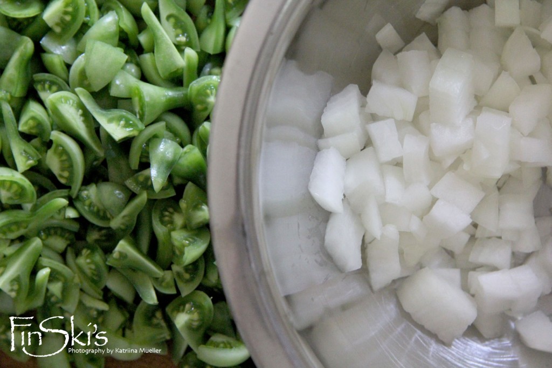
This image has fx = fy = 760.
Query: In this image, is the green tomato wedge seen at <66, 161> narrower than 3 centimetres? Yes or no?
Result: yes
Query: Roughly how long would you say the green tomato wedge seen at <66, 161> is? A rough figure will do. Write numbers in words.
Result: two centimetres
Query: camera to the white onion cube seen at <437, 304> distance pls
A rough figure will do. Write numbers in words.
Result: twenty-four centimetres
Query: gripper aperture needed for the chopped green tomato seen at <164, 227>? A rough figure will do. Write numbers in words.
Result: one centimetre
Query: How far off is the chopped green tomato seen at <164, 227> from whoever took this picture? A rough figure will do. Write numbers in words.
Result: twenty-six centimetres
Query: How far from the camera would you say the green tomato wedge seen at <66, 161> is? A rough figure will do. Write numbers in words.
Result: twenty-six centimetres
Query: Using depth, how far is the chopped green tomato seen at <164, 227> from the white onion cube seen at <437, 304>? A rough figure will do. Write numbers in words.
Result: nine centimetres
